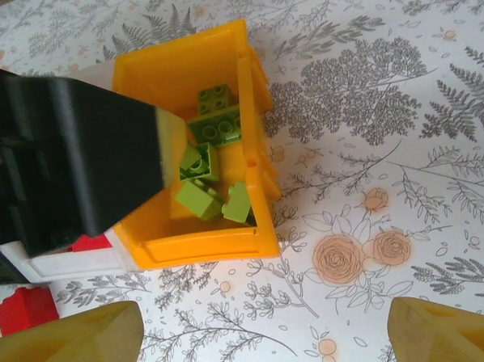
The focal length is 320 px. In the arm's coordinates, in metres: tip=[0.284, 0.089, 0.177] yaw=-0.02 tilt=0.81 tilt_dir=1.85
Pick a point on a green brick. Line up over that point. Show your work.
Green brick: pixel (218, 128)
Going straight down, the gripper lands at: (328, 305)
Offset right in the image ≈ -0.083 m
Offset up in the image ≈ 0.154 m
Image right, in the arm's axes = (cos(yaw), sin(yaw)) = (cos(-0.02), sin(-0.02)) = (1.000, -0.020)
Image up, in the arm's axes = (-sin(yaw), cos(yaw)) = (0.020, 1.000)
Move = offset right × image right + offset up × image up = -0.083 × (1.000, -0.020) + 0.154 × (0.020, 1.000) = (-0.080, 0.156) m
Goal = tip + move = (0.284, 0.089) + (-0.080, 0.156) = (0.204, 0.245) m
Length of the move = √((-0.080)² + 0.156²) = 0.175 m
Lined up to begin with (within 0.02 m)? 0.175 ≥ 0.02, so no
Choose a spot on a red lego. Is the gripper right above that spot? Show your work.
Red lego: pixel (29, 309)
Going straight down, the gripper lands at: (328, 305)
Offset right in the image ≈ -0.271 m
Offset up in the image ≈ 0.000 m
Image right, in the arm's axes = (cos(yaw), sin(yaw)) = (cos(-0.02), sin(-0.02)) = (1.000, -0.020)
Image up, in the arm's axes = (-sin(yaw), cos(yaw)) = (0.020, 1.000)
Move = offset right × image right + offset up × image up = -0.271 × (1.000, -0.020) + 0.000 × (0.020, 1.000) = (-0.271, 0.005) m
Goal = tip + move = (0.284, 0.089) + (-0.271, 0.005) = (0.013, 0.094) m
Length of the move = √((-0.271)² + 0.005²) = 0.271 m
Lined up (within 0.02 m)? 0.271 ≥ 0.02, so no
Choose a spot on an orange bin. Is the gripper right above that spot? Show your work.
Orange bin: pixel (164, 76)
Going straight down, the gripper lands at: (328, 305)
Offset right in the image ≈ -0.121 m
Offset up in the image ≈ 0.197 m
Image right, in the arm's axes = (cos(yaw), sin(yaw)) = (cos(-0.02), sin(-0.02)) = (1.000, -0.020)
Image up, in the arm's axes = (-sin(yaw), cos(yaw)) = (0.020, 1.000)
Move = offset right × image right + offset up × image up = -0.121 × (1.000, -0.020) + 0.197 × (0.020, 1.000) = (-0.117, 0.199) m
Goal = tip + move = (0.284, 0.089) + (-0.117, 0.199) = (0.167, 0.288) m
Length of the move = √((-0.117)² + 0.199²) = 0.231 m
Lined up (within 0.02 m)? 0.231 ≥ 0.02, so no
